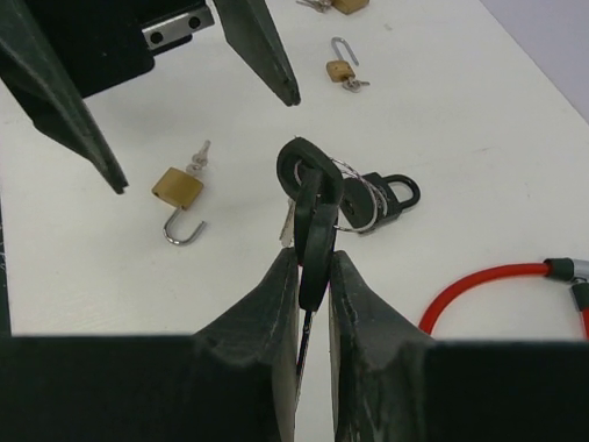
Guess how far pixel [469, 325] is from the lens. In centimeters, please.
41.2 centimeters
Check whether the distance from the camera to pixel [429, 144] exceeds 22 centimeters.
yep
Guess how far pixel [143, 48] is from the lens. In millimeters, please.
210 millimeters
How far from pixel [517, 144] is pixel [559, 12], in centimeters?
21.9 centimeters
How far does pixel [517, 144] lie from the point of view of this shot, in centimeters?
55.0 centimeters
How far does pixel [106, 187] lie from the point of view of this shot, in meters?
0.427 meters
